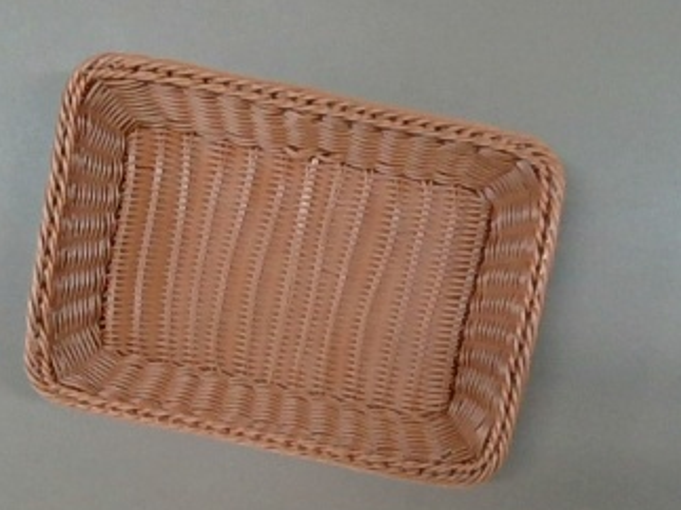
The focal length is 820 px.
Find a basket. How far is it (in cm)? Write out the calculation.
Position in the image: (281, 268)
Edges: (44, 219), (536, 321)
Size in the image = sqrt((536 - 44)^2 + (321 - 219)^2) = 502 px
Real size ≈ 34.3 cm
Distance from the camera = focal length * real size / size in the image = 820 * 34.3 / 502 = 56.0 cm
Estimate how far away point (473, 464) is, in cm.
56.9
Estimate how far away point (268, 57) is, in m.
0.604
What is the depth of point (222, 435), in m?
0.579
